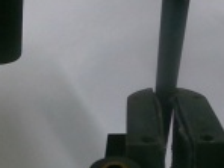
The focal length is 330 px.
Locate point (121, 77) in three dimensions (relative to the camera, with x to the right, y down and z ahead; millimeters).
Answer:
(8, -5, 265)

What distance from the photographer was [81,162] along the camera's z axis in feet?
0.696

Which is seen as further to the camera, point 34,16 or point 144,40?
point 34,16

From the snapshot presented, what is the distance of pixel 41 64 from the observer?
29.5 cm

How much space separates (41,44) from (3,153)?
0.123m

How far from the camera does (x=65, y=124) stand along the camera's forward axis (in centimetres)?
23.9

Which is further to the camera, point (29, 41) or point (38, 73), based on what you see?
point (29, 41)

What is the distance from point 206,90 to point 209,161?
174 mm

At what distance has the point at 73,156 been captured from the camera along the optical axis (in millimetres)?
217

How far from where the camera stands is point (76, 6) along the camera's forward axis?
14.14 inches

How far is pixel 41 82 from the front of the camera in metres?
0.278

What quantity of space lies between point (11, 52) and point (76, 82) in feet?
0.317

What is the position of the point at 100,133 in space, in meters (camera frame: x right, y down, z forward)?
(-0.007, 0.035, 0.227)

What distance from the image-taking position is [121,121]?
232 millimetres

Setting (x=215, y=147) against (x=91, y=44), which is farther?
(x=91, y=44)

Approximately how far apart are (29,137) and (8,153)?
0.058 feet

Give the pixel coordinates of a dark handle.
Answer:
[170,44]

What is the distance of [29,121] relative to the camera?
9.73 inches
